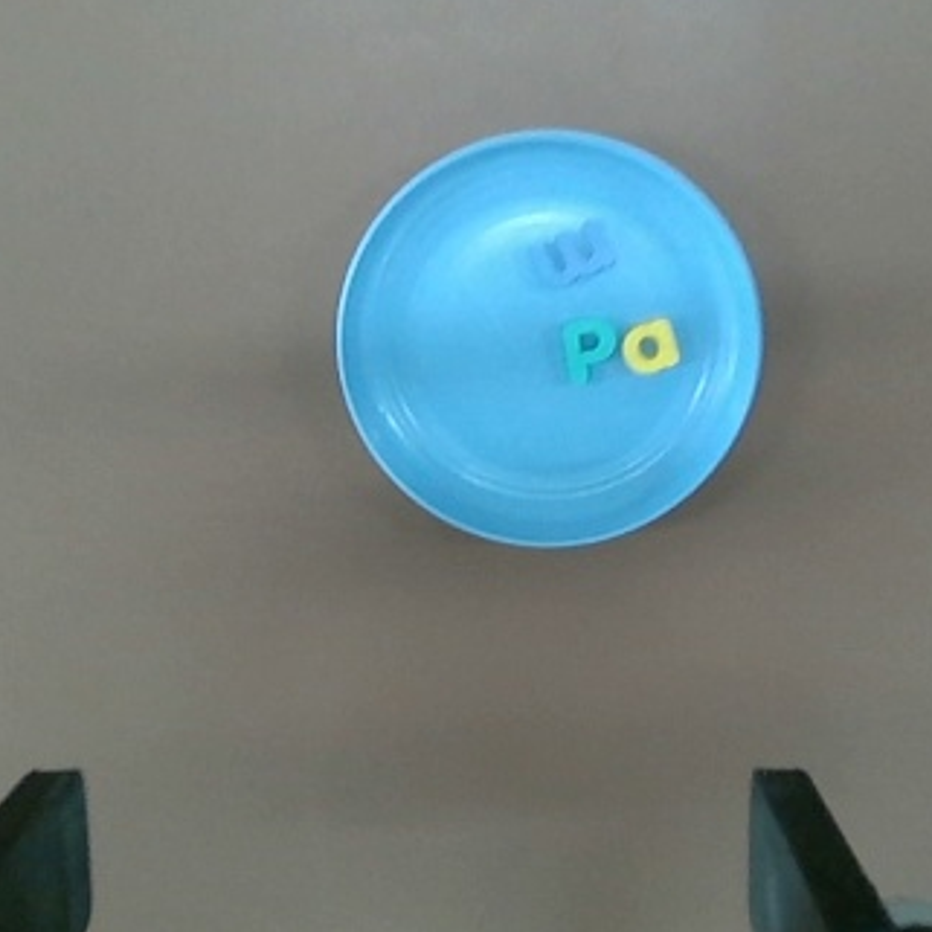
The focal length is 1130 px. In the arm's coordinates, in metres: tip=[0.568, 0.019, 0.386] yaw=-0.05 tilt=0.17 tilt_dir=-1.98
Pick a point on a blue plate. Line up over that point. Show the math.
Blue plate: at (553, 315)
Going straight down, the gripper lands at: (521, 298)
Gap right in the picture ≈ 0.014 m
Gap up in the picture ≈ -0.008 m
Picture right, in the arm's axes = (cos(yaw), sin(yaw)) = (cos(-0.05), sin(-0.05)) = (0.999, -0.050)
Picture up, in the arm's axes = (-sin(yaw), cos(yaw)) = (0.050, 0.999)
Move = gap right · picture right + gap up · picture up = 0.014 · (0.999, -0.050) + (-0.008) · (0.050, 0.999) = (0.014, -0.009) m
Goal = tip + move = (0.568, 0.019) + (0.014, -0.009) = (0.582, 0.010) m
Distance to move = √(0.014² + (-0.009)²) = 0.017 m
Lined up before moving (within 0.02 m)? 0.017 < 0.02, so yes
